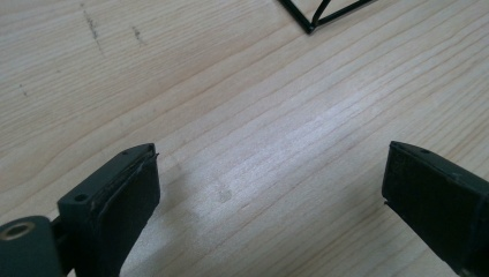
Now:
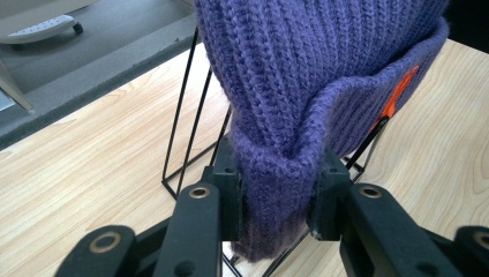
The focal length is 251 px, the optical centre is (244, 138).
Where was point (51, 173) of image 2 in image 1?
out of view
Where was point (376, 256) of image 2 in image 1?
on the gripper
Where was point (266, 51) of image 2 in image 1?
moved
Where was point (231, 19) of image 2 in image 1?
moved
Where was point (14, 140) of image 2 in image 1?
out of view
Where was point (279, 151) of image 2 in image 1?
moved
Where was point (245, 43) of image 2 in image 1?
moved
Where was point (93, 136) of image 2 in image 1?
out of view
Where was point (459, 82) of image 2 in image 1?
out of view
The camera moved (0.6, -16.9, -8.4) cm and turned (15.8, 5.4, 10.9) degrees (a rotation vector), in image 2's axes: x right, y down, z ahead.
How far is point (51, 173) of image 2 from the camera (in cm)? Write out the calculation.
Match in image 1: out of view, so can't triangulate
Depth by eye ≈ 31.2 cm
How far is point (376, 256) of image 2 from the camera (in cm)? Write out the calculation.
Match in image 1: it moves with the camera, so can't triangulate
Depth by eye ≈ 5.3 cm
